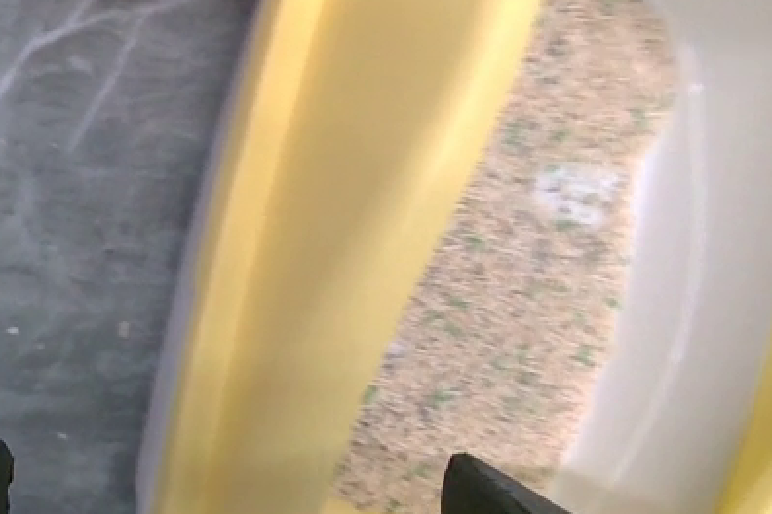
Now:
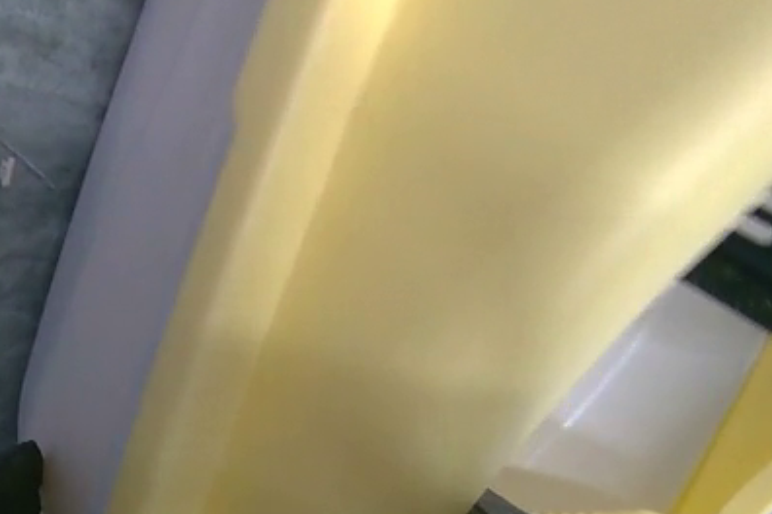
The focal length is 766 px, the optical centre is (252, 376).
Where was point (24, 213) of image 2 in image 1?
[135, 351]
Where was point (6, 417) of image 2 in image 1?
[135, 478]
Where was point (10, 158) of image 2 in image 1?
[124, 322]
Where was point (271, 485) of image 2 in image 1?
[219, 446]
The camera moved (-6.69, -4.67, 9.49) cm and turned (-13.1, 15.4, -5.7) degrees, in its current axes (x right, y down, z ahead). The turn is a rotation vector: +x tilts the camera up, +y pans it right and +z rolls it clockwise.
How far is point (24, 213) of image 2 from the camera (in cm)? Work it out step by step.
Match in image 1: (135, 351)
Lens distortion: small
Without the rotation = (135, 351) rotated by (13.1, -15.4, 5.7) degrees = (-87, 136)
Disparity in x = -87 - 24 = -111 px
Pixels from centre = -87 - 252 = -339 px
Depth = (focal length * move right - pixels from centre * move ahead) / disparity = (766 * (-6.69) - (-339) * 9.49) / (-111) = (-5124.54 - (-3217.11)) / (-111) = -1907.43 / (-111) = 17.2 cm
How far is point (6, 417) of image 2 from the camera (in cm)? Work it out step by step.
Match in image 1: (135, 478)
Lens distortion: small
Without the rotation = (135, 478) rotated by (13.1, -15.4, 5.7) degrees = (-92, 278)
Disparity in y = 278 - 417 = -139 px
Pixels from centre = 278 - 376 = -98 px
Depth = (focal length * move down - pixels from centre * move ahead) / disparity = (766 * (-4.67) - (-98) * 9.49) / (-139) = (-3577.22 - (-930.02)) / (-139) = -2647.2 / (-139) = 19.0 cm
